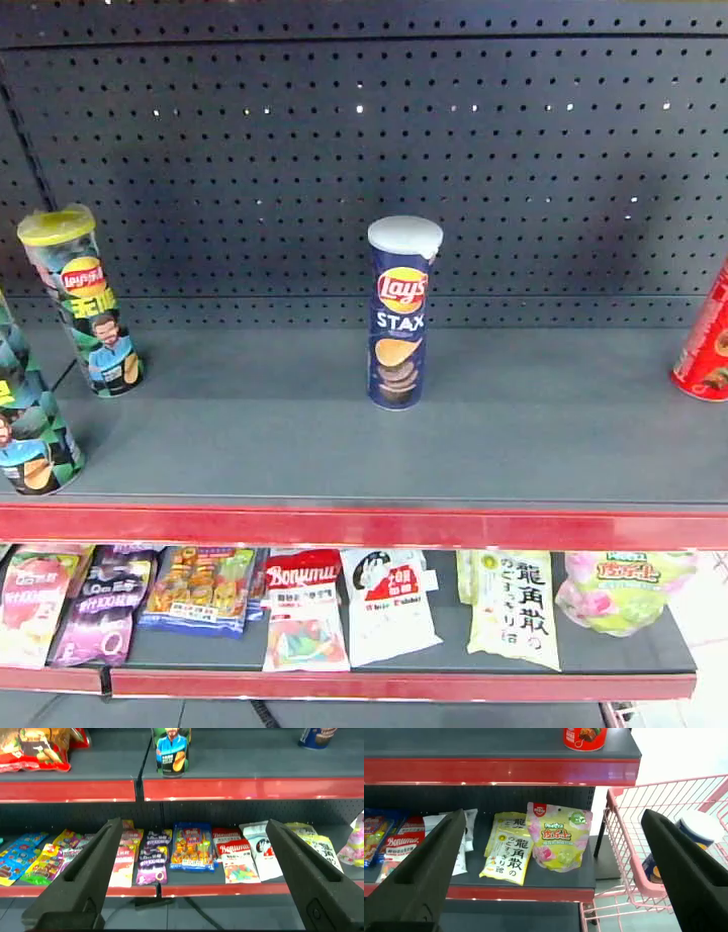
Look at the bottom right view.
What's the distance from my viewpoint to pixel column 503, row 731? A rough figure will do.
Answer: 16 inches
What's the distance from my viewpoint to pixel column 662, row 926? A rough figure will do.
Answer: 43 inches
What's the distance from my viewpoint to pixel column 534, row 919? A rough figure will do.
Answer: 39 inches
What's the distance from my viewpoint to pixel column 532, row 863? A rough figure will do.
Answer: 27 inches
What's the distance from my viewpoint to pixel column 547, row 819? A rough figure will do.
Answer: 24 inches
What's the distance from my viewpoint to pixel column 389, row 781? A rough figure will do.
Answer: 14 inches
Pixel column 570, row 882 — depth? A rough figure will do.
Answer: 26 inches
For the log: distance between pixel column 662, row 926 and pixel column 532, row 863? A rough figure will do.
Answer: 31 inches
